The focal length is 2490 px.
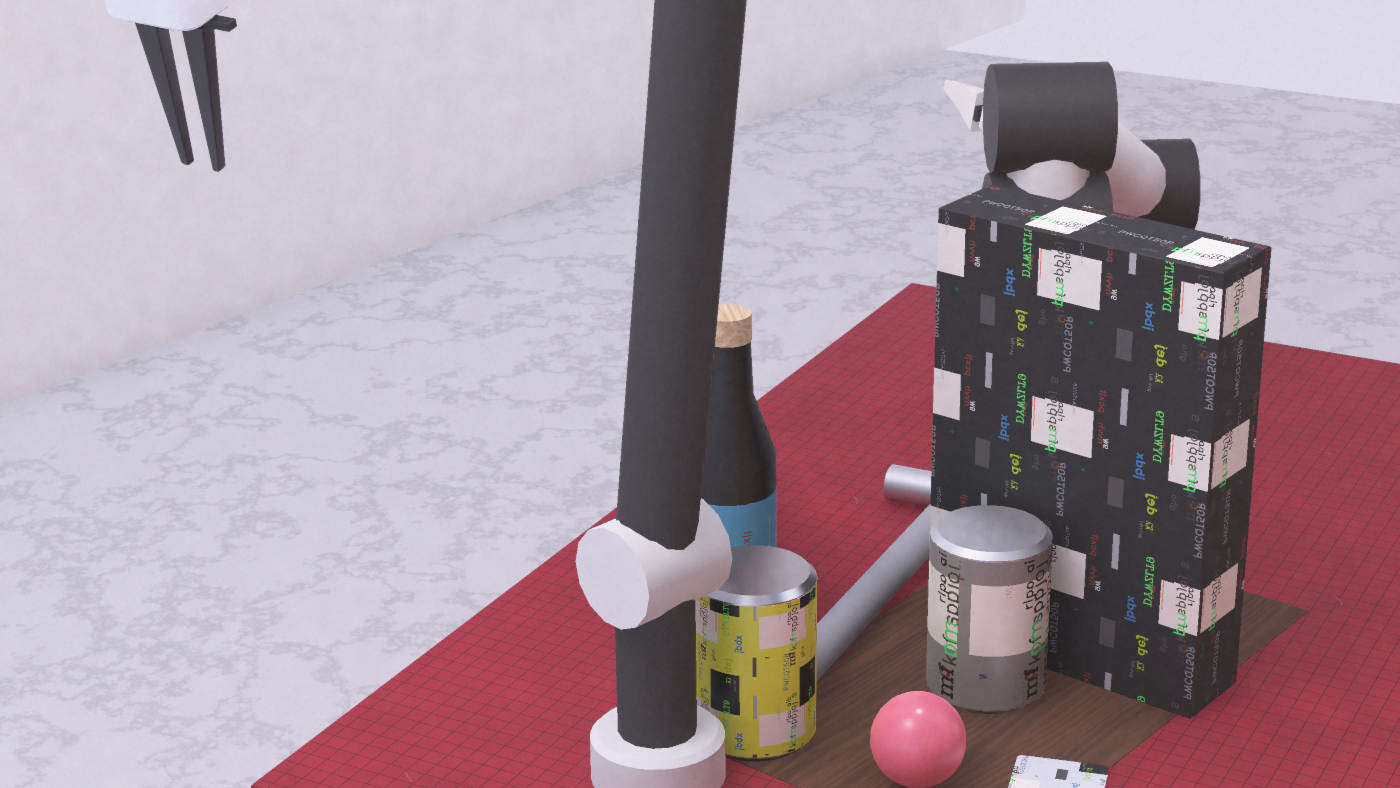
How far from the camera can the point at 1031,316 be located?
1496 millimetres

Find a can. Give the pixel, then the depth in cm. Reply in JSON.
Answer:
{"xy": [988, 608], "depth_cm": 148.9}

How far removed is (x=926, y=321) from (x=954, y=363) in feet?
1.984

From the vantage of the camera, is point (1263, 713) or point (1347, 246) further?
point (1347, 246)

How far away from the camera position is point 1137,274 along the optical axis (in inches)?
56.63

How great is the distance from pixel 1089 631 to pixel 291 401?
289.3cm

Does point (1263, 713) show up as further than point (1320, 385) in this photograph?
No

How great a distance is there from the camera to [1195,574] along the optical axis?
1477mm

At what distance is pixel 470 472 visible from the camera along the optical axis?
399.0 cm

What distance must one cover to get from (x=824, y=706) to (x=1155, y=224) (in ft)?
1.167

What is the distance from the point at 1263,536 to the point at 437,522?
2.222 metres

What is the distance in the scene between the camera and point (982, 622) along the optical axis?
1493 mm

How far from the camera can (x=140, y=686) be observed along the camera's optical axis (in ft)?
10.999

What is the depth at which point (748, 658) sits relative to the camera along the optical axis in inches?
56.75

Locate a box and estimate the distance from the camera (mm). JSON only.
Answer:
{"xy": [1107, 425], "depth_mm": 1484}

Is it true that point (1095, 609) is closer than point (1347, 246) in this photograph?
Yes

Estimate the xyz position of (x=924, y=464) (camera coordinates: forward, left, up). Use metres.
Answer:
(1.868, -0.169, -0.053)

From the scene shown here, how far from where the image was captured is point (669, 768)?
4.617 feet

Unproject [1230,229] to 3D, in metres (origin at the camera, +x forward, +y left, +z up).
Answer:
(5.062, -1.080, 0.335)
